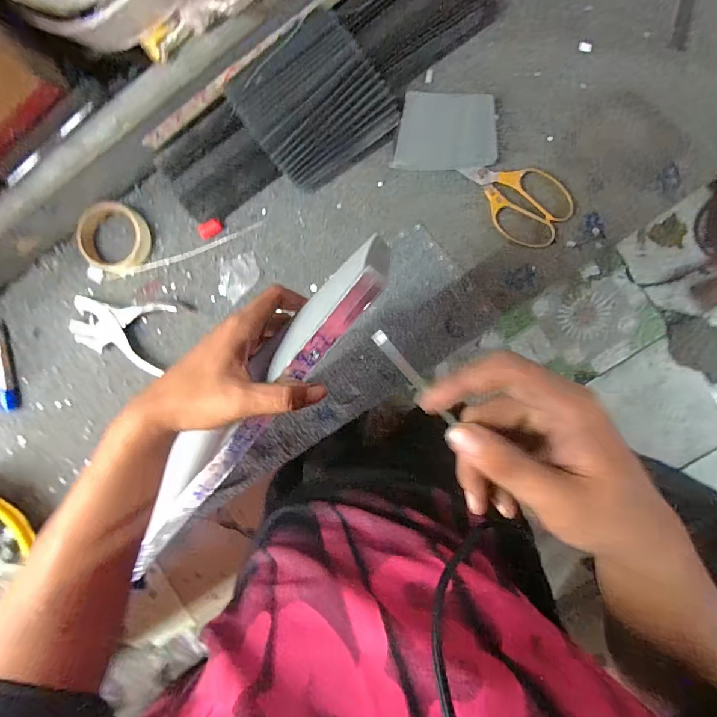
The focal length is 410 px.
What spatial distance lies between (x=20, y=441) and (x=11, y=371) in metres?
0.099

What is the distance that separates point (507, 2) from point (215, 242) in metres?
0.458

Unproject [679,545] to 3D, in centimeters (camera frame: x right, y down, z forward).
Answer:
(19.2, 11.2, 23.9)

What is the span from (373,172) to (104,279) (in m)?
0.384

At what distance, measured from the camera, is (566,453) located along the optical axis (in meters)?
0.219

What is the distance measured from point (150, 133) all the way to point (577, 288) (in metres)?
1.293

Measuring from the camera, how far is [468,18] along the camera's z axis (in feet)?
1.577

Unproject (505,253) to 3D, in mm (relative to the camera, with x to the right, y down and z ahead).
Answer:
(181, -129, 495)

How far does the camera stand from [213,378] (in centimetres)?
30.7

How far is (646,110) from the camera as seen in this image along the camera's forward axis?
47.5 centimetres

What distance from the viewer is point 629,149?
18.91 inches

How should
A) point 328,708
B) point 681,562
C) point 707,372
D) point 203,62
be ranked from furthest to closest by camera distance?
point 707,372 > point 203,62 > point 681,562 > point 328,708

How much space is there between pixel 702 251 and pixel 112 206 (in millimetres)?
1598

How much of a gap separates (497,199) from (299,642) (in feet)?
1.594

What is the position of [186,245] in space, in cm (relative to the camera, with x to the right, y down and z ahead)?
(-22.5, -14.9, 53.9)

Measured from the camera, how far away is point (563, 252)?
49.4 cm

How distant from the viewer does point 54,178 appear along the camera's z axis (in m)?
0.476

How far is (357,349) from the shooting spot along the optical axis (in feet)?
1.734

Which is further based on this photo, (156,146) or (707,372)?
(707,372)

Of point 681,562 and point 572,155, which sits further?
point 572,155

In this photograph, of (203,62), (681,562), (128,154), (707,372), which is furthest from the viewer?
(707,372)

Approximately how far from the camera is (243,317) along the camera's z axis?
0.330 meters

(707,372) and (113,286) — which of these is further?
(707,372)
